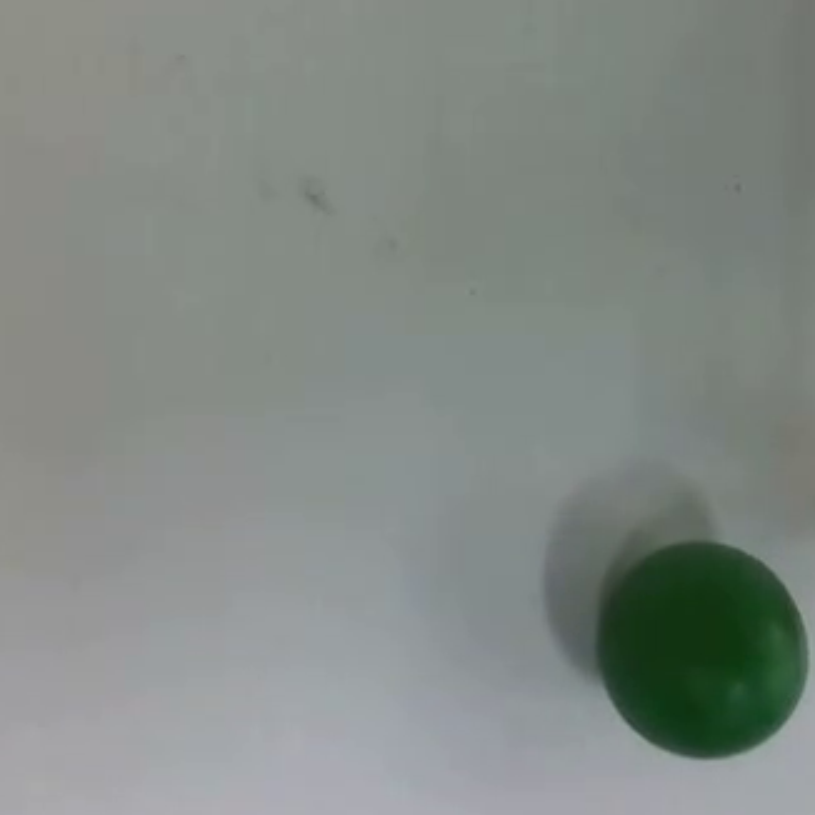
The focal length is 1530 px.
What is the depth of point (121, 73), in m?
0.276
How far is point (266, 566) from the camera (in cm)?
29.8
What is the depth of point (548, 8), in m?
0.312
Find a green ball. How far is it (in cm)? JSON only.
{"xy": [701, 631], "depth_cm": 30.7}
